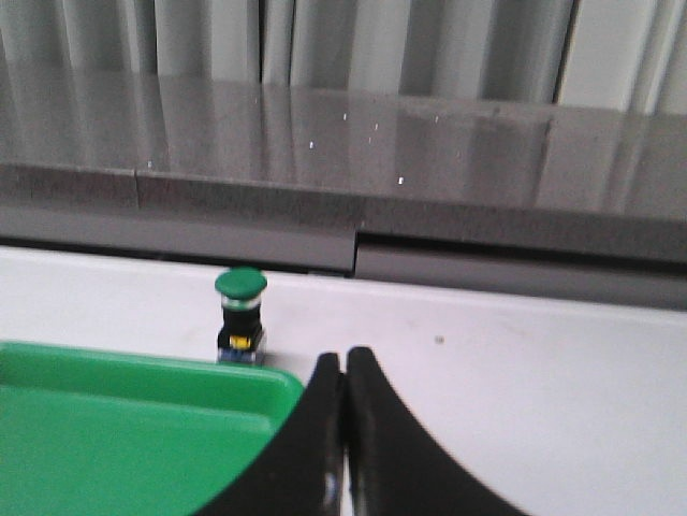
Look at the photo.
Guess how far the spot at pixel (223, 197) is from the lens. Answer: 52.6 centimetres
Depth-wise, which is further back, the spot at pixel (476, 423) or the spot at pixel (382, 299)? Answer: the spot at pixel (382, 299)
Can you tell how far the spot at pixel (646, 214) is from the camera? Answer: 50.0 centimetres
What's the spatial distance between the spot at pixel (382, 299) and the spot at pixel (503, 66)? Answer: 69.8 centimetres
the camera and the spot at pixel (645, 490) more than 60 centimetres apart? Answer: no
Farther one, the spot at pixel (503, 66) or the spot at pixel (484, 288)? Answer: the spot at pixel (503, 66)
If I drew a straight line from the spot at pixel (484, 288) to the spot at pixel (646, 214), how long would it be? Answer: 16.4 centimetres
